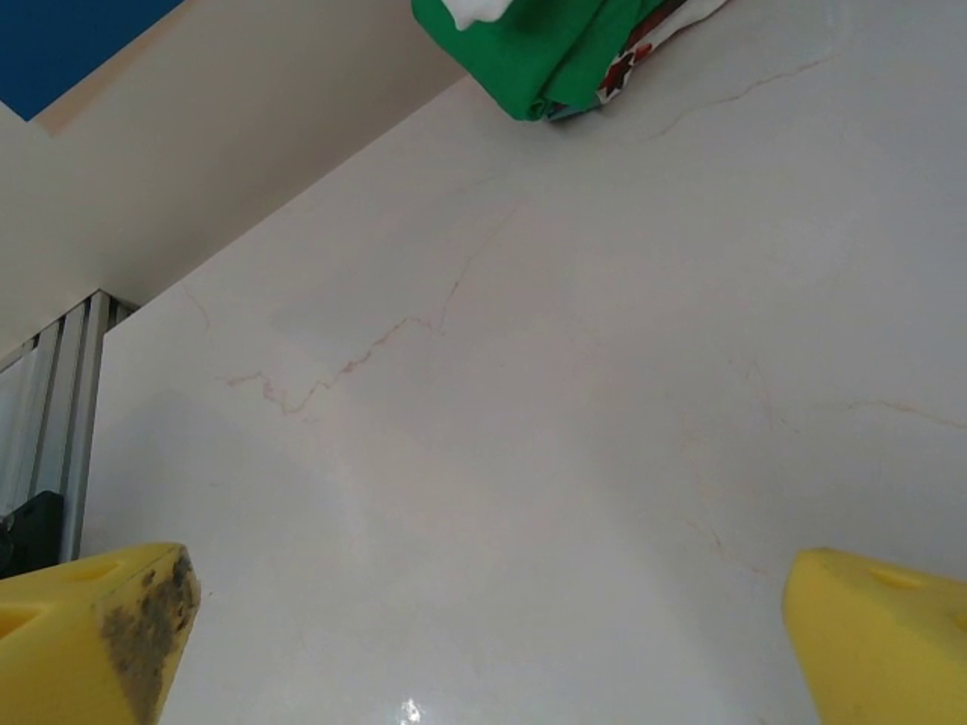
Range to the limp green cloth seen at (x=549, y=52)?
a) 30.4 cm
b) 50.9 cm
a
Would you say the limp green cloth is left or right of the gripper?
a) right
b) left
a
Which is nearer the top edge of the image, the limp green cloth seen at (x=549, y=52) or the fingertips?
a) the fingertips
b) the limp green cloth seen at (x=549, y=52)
b
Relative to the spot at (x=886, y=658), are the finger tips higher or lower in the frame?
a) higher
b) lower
a
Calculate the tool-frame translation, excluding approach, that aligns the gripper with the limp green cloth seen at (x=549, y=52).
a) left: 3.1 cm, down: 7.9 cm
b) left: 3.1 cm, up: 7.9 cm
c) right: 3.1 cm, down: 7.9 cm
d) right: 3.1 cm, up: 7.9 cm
d
